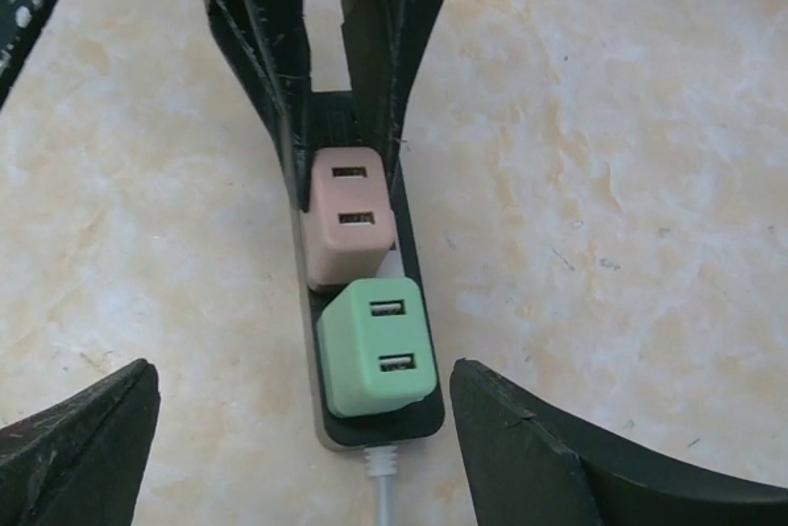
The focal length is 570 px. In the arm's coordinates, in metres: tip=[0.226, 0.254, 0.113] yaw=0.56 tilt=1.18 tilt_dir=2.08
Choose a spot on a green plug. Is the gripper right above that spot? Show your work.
Green plug: pixel (373, 332)
Spot straight below the gripper: (280, 416)
Gap right in the picture: about 0.023 m
Gap up in the picture: about 0.018 m
Picture right, in the arm's axes = (cos(yaw), sin(yaw)) = (cos(0.56), sin(0.56)) = (0.847, 0.531)
Picture up, in the arm's axes = (-sin(yaw), cos(yaw)) = (-0.531, 0.847)
Move = gap right * picture right + gap up * picture up = 0.023 * (0.847, 0.531) + 0.018 * (-0.531, 0.847) = (0.010, 0.027) m
Target = tip + move = (0.226, 0.254) + (0.010, 0.027) = (0.236, 0.281) m
Distance to move = sqrt(0.010^2 + 0.027^2) = 0.029 m
Lined up (within 0.02 m)? 0.029 >= 0.02, so no
